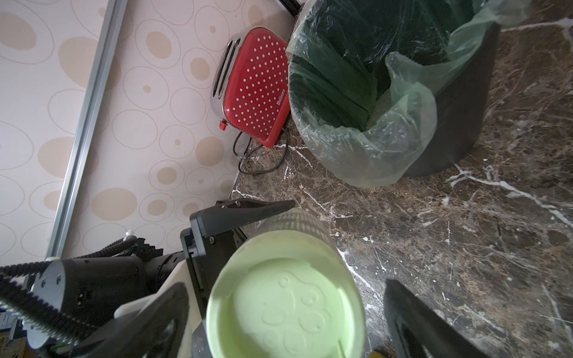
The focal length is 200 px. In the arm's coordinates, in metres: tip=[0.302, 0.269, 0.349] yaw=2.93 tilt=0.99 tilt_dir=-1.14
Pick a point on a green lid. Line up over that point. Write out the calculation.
Green lid: pixel (285, 303)
Spot straight below the gripper: (286, 292)
Error right in the image: about -0.001 m
Error up in the image: about -0.004 m
Image right, in the arm's axes = (cos(yaw), sin(yaw)) = (cos(2.93), sin(2.93)) = (-0.978, 0.210)
Image up, in the arm's axes = (-sin(yaw), cos(yaw)) = (-0.210, -0.978)
Move = error right * image right + error up * image up = -0.001 * (-0.978, 0.210) + (-0.004) * (-0.210, -0.978) = (0.002, 0.004) m
Target = tip + move = (0.302, 0.269) + (0.002, 0.004) = (0.304, 0.273) m
Length of the move = sqrt(0.002^2 + 0.004^2) = 0.004 m
Lined up already (within 0.02 m)? 0.004 < 0.02, so yes
